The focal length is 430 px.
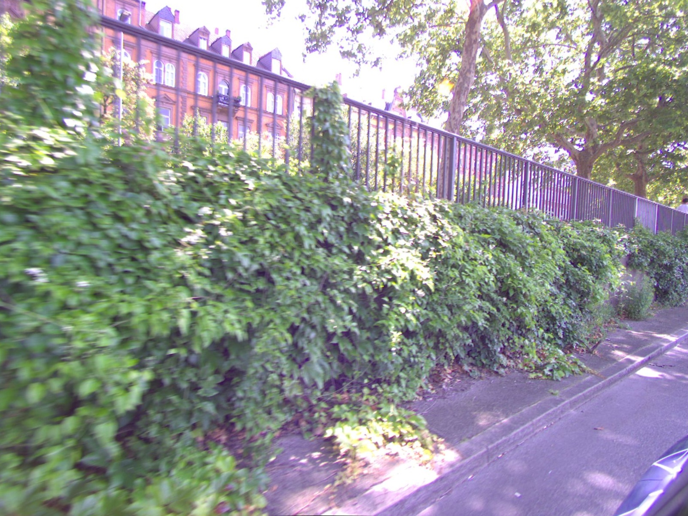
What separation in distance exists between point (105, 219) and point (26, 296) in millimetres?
468

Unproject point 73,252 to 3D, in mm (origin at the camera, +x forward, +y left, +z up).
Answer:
(1737, 1134, 24)

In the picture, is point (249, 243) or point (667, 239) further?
point (667, 239)

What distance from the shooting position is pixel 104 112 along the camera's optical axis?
2.56 m

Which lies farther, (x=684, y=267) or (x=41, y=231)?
(x=684, y=267)

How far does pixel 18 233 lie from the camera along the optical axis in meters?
1.63

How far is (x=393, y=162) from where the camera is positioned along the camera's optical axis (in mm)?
4382

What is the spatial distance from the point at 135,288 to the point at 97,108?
1281mm

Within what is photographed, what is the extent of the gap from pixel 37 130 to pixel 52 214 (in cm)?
57

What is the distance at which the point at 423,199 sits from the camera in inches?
173

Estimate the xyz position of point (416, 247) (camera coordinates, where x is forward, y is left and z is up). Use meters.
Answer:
(4.11, -0.69, 0.10)

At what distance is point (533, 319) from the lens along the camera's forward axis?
575cm

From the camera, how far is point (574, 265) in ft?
20.2

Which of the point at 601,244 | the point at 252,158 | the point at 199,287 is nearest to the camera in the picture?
the point at 199,287

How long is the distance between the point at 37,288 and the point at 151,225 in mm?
739

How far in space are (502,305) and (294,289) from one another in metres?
2.79

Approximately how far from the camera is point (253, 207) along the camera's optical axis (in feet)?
8.80

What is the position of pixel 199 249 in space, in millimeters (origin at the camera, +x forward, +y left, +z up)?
(2440, 837, 48)

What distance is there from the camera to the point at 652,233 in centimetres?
980

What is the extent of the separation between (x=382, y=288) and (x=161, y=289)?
1.88 m

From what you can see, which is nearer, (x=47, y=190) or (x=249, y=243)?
(x=47, y=190)

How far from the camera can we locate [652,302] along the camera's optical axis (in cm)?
1092

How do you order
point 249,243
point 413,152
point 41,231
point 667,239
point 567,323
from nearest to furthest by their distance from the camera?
point 41,231
point 249,243
point 413,152
point 567,323
point 667,239
